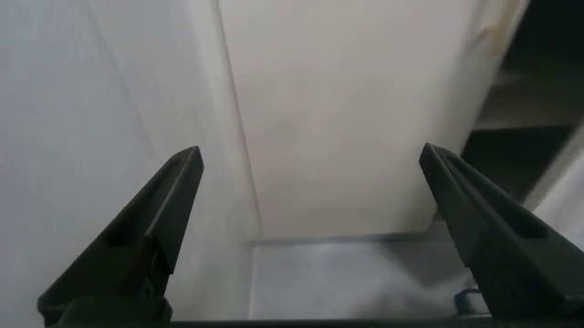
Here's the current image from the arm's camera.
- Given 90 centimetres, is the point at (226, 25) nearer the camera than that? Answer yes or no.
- yes
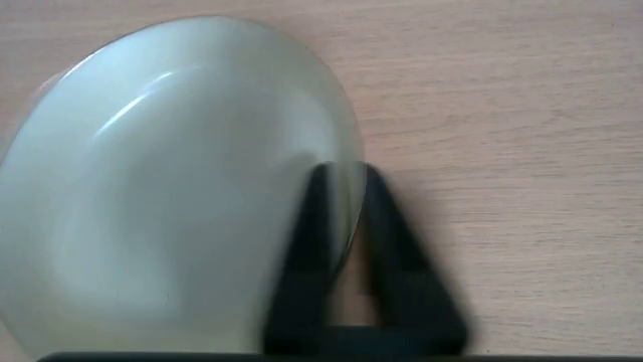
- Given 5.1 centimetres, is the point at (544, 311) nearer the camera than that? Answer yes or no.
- no
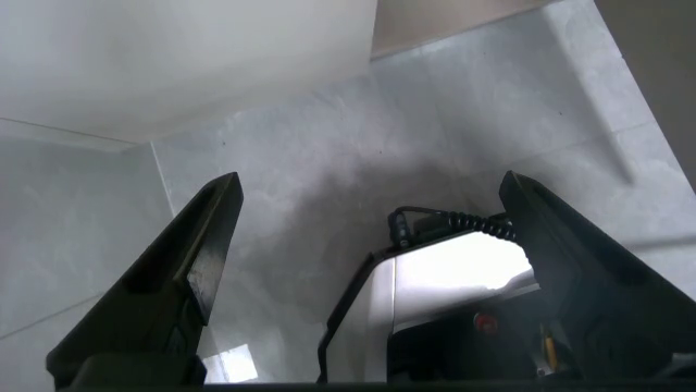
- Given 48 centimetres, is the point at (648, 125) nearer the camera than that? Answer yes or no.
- no
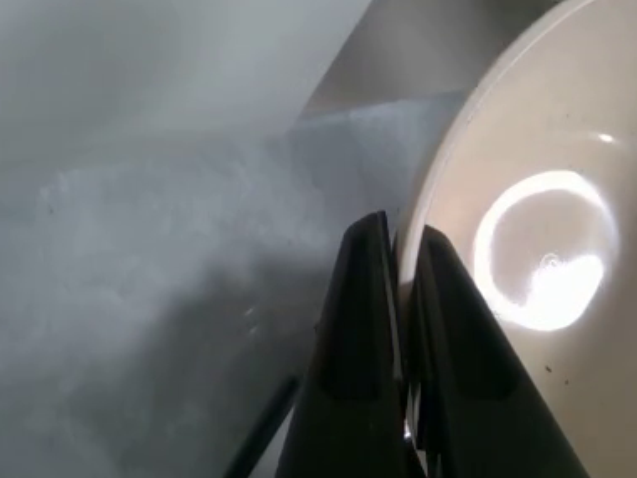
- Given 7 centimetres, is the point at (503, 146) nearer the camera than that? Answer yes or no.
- no
